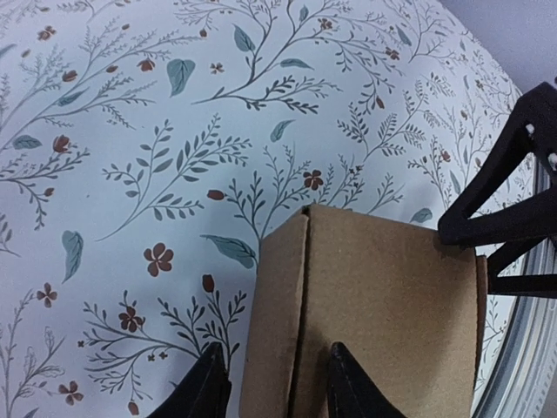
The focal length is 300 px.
camera depth of the paper box @ (392,287) (metres)	0.11
the floral table @ (130,131) depth value (metres)	0.16
camera-to-pixel (312,296) distance (metres)	0.10
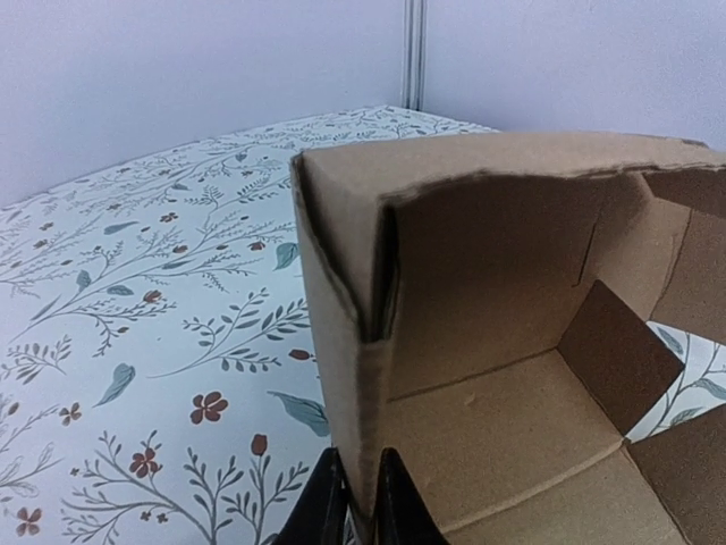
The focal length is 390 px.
camera depth of the box @ (488,329) (metres)	0.14
pixel (602,57) depth value (metres)	0.43
camera-to-pixel (555,383) distance (metres)	0.15
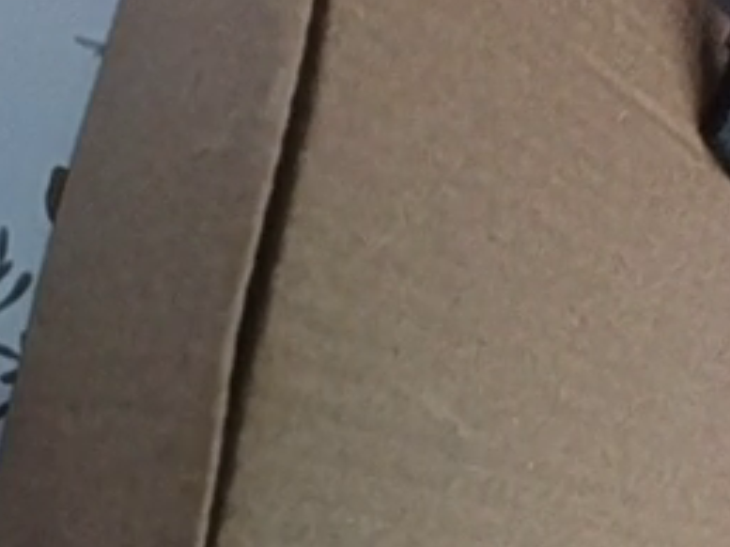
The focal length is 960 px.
camera depth of pixel (370,446) (metres)	0.09
the box @ (443,328) depth value (metres)	0.10
camera-to-pixel (697,80) distance (metres)	0.14
